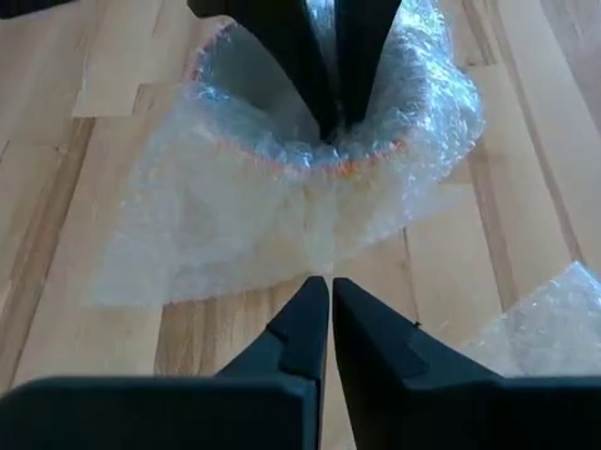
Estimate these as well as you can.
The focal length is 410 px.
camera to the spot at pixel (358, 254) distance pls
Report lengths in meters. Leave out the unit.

0.227

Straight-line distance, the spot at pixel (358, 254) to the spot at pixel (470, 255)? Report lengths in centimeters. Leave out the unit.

6.2

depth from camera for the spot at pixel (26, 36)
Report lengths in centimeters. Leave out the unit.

32.3

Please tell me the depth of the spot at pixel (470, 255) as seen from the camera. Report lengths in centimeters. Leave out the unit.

22.5

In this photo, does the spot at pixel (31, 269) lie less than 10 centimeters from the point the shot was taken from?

No.

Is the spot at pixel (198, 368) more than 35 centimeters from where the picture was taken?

No.

